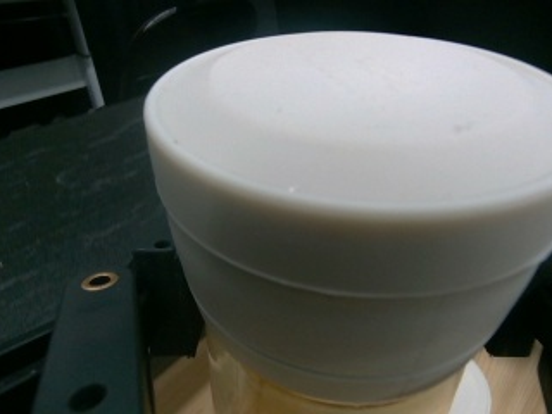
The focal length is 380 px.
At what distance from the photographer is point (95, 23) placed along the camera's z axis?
1766 mm

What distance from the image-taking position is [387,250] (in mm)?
47

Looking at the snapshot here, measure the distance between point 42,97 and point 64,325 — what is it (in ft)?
6.435

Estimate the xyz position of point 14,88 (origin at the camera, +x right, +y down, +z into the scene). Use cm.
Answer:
(-110.0, -49.8, 162.7)

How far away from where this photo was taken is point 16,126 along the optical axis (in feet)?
5.809

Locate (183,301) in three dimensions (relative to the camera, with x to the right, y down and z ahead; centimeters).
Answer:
(-1.9, 2.0, 8.0)

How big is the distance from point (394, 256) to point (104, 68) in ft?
6.978

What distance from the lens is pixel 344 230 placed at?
4.6cm

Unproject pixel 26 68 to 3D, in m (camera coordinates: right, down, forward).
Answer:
(-1.098, -0.613, 1.700)

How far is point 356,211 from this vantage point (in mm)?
45

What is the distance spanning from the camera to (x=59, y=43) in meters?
1.757

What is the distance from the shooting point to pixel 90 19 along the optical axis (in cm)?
175.8

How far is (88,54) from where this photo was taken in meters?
1.827

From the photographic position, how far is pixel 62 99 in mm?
1857
